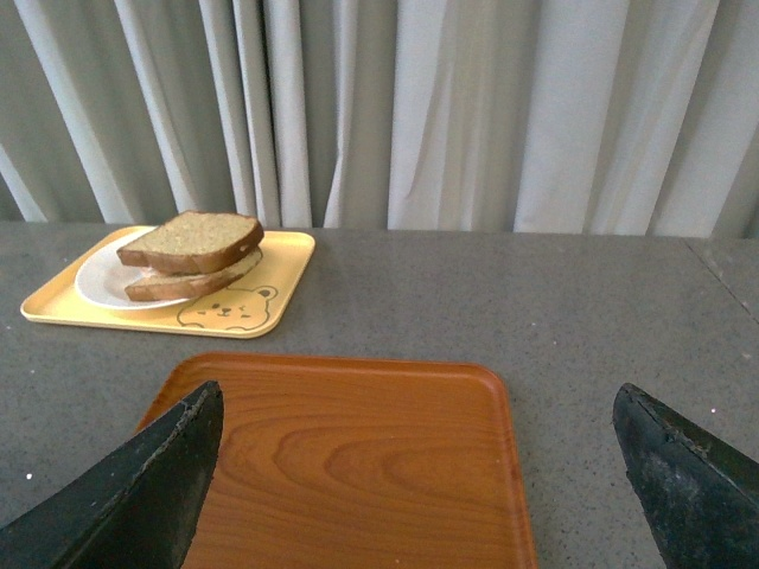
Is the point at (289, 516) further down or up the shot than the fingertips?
Down

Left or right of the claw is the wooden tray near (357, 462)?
left

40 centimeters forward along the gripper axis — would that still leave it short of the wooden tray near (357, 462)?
No

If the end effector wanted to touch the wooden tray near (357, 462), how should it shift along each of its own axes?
Left 2.6 centimeters, down 23.1 centimeters, forward 17.5 centimeters

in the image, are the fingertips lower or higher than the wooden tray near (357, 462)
Higher

